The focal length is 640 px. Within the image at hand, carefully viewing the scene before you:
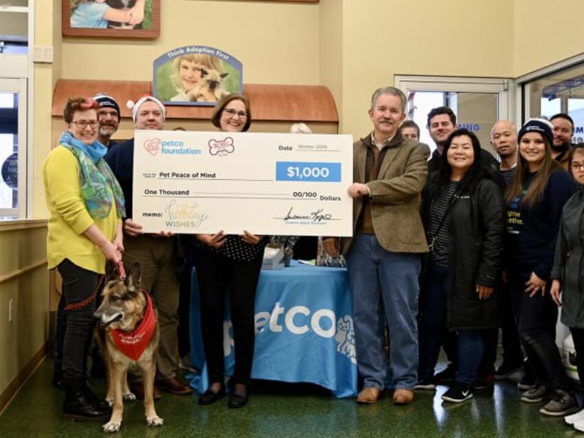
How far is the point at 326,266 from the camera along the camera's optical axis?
432 centimetres

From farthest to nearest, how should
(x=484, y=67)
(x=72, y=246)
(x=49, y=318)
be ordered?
1. (x=484, y=67)
2. (x=49, y=318)
3. (x=72, y=246)

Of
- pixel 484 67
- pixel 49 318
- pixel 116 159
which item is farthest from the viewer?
pixel 484 67

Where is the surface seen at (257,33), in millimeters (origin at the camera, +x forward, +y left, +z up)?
(6699, 361, 1967)

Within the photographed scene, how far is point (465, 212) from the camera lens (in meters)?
3.82

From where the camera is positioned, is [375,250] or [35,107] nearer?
[375,250]

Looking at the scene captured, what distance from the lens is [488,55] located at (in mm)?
6392

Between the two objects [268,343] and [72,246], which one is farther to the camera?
[268,343]

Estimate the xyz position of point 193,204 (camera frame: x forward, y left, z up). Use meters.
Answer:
(3.61, 0.56, 0.09)

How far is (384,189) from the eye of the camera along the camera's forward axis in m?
3.65

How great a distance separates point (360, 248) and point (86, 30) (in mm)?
4003

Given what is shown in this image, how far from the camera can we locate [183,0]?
6.55m

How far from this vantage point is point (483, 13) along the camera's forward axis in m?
6.35

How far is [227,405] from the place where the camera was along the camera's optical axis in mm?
3706

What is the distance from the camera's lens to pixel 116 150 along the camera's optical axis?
3.80 meters

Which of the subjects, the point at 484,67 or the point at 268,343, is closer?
the point at 268,343

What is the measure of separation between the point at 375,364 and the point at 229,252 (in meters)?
1.13

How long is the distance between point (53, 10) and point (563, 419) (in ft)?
16.9

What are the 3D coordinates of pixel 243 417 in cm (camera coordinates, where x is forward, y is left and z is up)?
(352, 27, -108)

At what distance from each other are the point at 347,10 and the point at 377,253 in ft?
10.5

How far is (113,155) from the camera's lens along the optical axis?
3790 millimetres

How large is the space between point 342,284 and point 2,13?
4035 millimetres

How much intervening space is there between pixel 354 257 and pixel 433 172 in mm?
833
